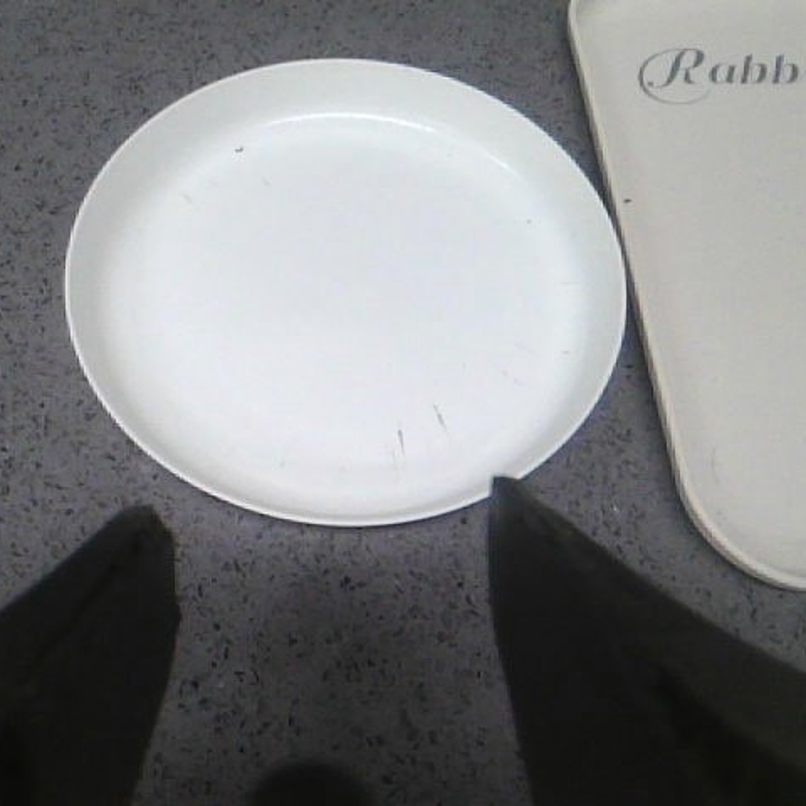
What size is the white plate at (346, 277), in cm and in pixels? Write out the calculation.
Physical span ≈ 18.2 cm
Opposite edges: (66, 293), (623, 293)
Span in the image = 623 − 66 = 557 px
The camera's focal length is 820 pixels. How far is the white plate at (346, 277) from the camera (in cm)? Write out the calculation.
Distance = focal length × physical span / span in the image = 820 × 18.2 / 557 = 26.8 cm
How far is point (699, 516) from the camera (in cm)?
24.0
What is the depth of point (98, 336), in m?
0.267
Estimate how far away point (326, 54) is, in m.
0.352
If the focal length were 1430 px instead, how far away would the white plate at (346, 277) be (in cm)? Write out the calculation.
Distance = focal length × physical span / span in the image = 1430 × 18.2 / 557 = 46.7 cm
